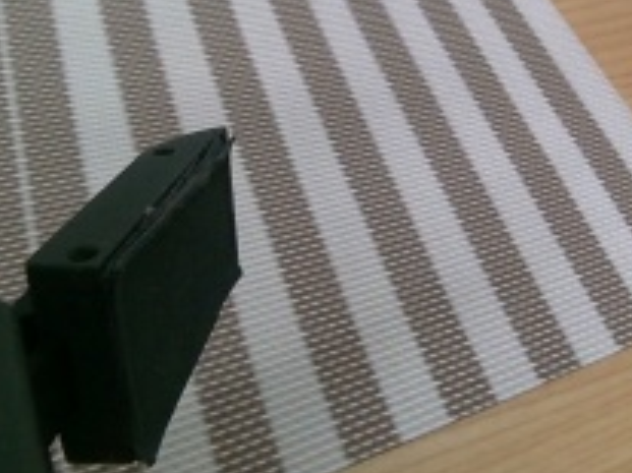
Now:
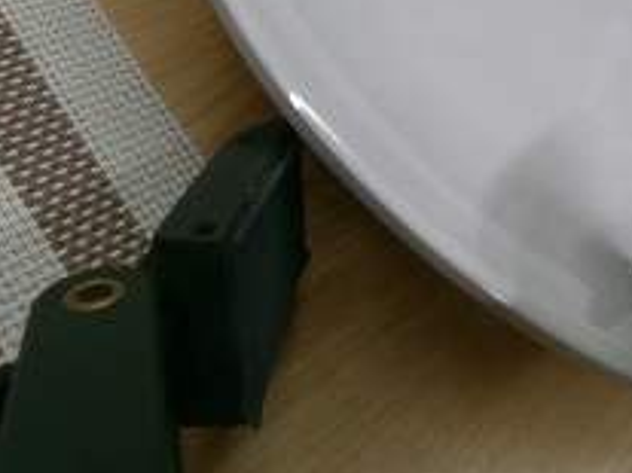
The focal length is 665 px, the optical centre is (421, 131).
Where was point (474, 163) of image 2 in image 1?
out of view
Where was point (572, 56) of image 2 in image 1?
out of view
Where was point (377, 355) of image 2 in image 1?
out of view
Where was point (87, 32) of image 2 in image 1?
out of view
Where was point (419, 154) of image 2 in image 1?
out of view
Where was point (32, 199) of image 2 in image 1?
out of view
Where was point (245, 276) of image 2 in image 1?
on the gripper
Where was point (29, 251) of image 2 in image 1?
out of view
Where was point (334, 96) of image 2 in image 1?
out of view
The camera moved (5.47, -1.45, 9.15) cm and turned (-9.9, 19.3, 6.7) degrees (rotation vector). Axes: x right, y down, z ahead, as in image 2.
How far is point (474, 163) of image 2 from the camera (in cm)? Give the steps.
Match in image 1: out of view, so can't triangulate
Estimated depth ≈ 10.7 cm
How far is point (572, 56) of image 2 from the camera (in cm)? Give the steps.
Match in image 1: out of view, so can't triangulate
Estimated depth ≈ 15.1 cm
